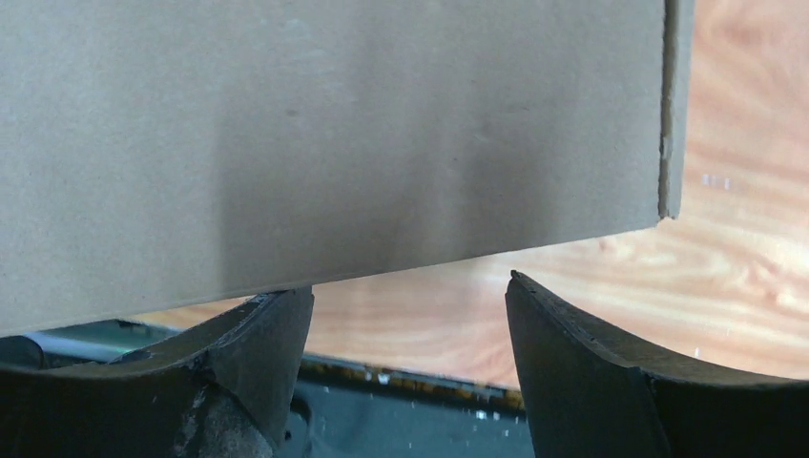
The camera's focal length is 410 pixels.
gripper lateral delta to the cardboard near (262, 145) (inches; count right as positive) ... -1.4
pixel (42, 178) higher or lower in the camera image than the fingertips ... higher
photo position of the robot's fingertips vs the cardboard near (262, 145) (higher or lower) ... lower
